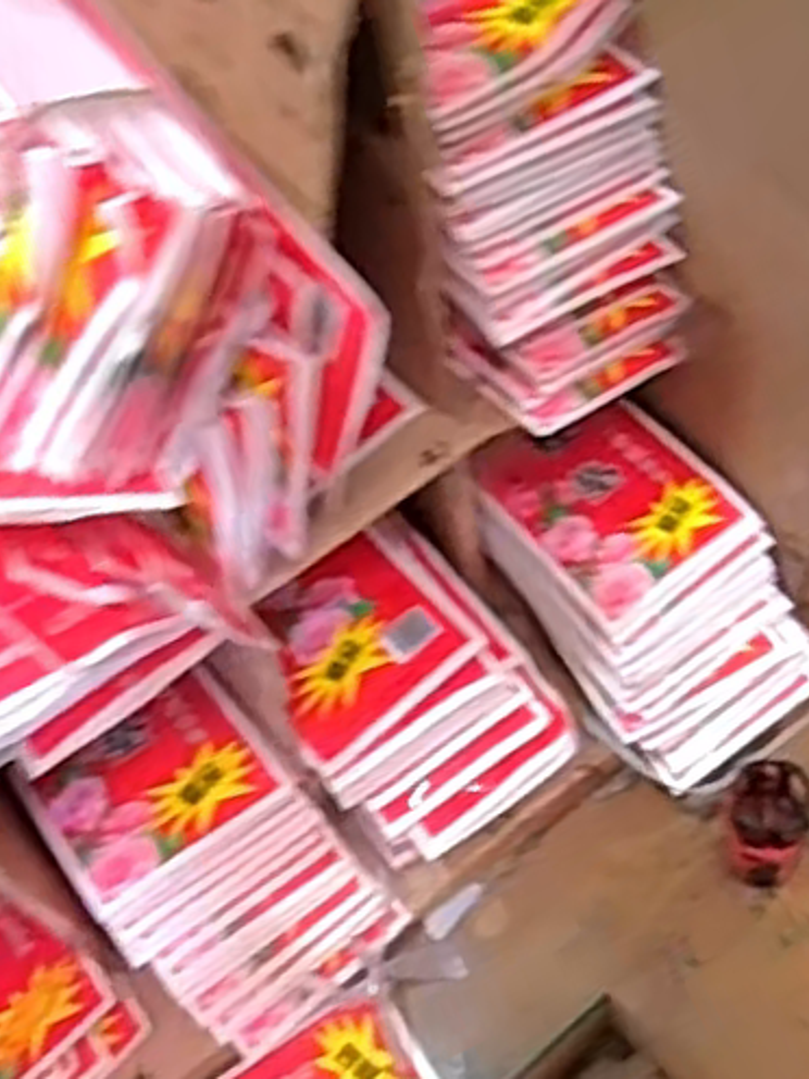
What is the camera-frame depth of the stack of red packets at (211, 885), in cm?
73.9
